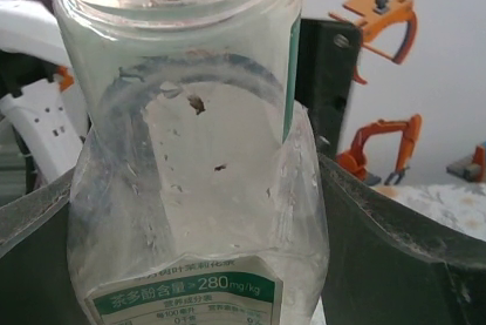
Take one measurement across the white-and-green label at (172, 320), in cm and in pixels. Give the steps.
True size ≈ 4.1 cm
Edge pixels: (101, 320), (278, 320)
Size in pixels = 278 − 101 = 177 px
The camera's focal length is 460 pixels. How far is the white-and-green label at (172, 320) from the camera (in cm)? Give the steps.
Distance from the camera = focal length × true size ÷ size in pixels = 460 × 4.1 ÷ 177 = 10.7 cm
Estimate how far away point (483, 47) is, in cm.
77.2
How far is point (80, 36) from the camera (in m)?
0.09
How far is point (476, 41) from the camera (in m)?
0.77
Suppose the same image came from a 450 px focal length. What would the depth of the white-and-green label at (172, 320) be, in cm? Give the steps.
Distance from the camera = focal length × true size ÷ size in pixels = 450 × 4.1 ÷ 177 = 10.4 cm
